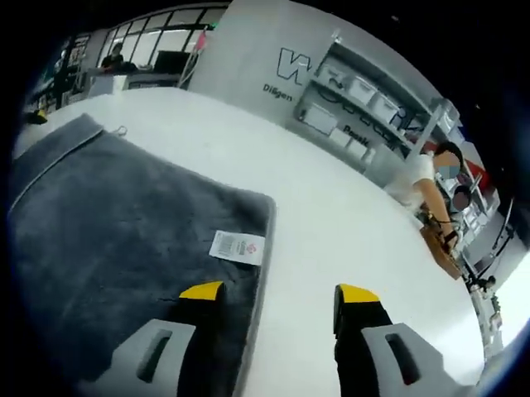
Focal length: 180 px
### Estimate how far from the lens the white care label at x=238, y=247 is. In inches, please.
roughly 6.5 in

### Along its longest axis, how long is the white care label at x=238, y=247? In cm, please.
roughly 5.1 cm

